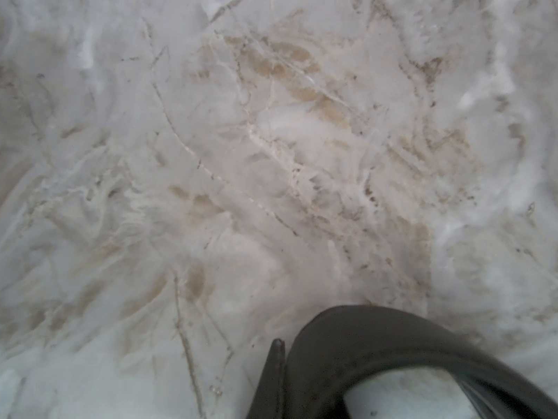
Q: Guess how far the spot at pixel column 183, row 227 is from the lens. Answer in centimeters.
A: 10.4cm
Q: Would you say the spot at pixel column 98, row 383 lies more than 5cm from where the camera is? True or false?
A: true
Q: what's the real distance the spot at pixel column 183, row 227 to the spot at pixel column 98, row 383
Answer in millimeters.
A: 69mm
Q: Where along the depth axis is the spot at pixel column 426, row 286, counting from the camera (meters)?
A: 0.090m
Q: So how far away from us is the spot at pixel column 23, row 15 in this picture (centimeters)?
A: 12.9cm
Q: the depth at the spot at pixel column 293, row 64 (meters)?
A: 0.110m
